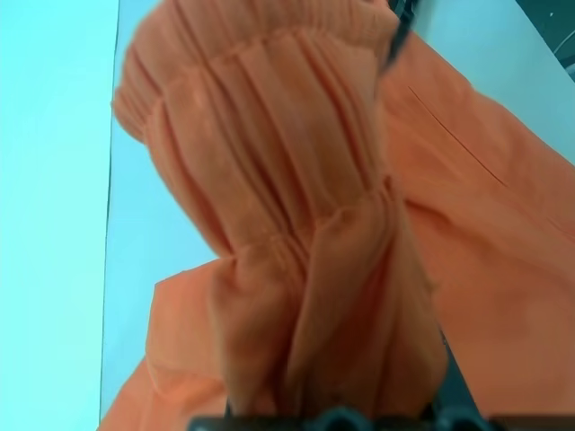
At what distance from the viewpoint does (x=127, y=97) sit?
8.6cm

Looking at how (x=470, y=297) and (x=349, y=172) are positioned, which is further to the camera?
(x=470, y=297)

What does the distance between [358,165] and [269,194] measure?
0.87 inches

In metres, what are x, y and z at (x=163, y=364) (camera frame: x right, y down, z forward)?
(-0.042, 0.051, 0.121)

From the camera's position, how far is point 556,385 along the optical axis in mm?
153

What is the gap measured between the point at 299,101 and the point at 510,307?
14.9cm

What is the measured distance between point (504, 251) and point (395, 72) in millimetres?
124

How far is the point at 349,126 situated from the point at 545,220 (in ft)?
0.50

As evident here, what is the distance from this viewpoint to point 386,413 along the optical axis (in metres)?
0.07

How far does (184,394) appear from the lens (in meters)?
0.17

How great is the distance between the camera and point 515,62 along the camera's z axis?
10.77 inches

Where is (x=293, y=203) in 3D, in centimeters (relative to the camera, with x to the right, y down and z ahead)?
(0.1, -0.2, 8.0)

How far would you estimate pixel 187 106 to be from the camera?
8.1cm

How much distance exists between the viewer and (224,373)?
74 mm

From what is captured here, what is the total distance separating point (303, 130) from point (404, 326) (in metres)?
0.05

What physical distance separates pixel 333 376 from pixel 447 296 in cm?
11.6

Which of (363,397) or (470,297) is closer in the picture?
(363,397)

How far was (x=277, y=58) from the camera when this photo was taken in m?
0.08

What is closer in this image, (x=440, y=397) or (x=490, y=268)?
(x=440, y=397)

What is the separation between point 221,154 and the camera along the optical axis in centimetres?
8.0

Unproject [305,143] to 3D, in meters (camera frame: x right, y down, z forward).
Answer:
(0.004, -0.016, 0.079)
